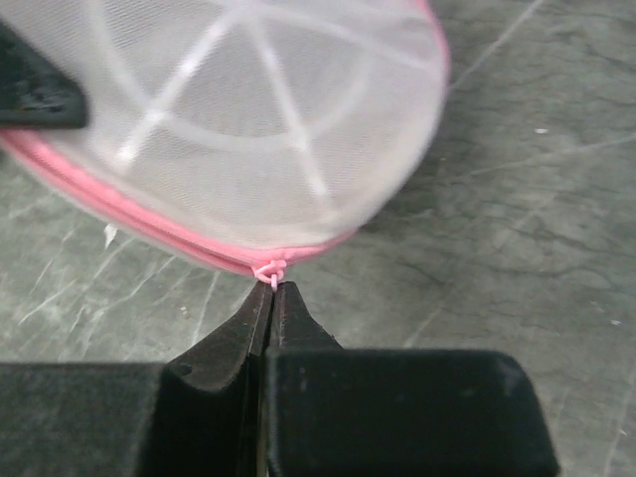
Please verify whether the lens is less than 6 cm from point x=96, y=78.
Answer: No
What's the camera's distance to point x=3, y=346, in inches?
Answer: 10.8 in
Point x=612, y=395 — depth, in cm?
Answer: 19.5 cm
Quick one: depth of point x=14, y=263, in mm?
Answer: 282 mm
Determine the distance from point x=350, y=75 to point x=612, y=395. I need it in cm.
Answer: 17.9 cm
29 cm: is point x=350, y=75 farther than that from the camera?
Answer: No
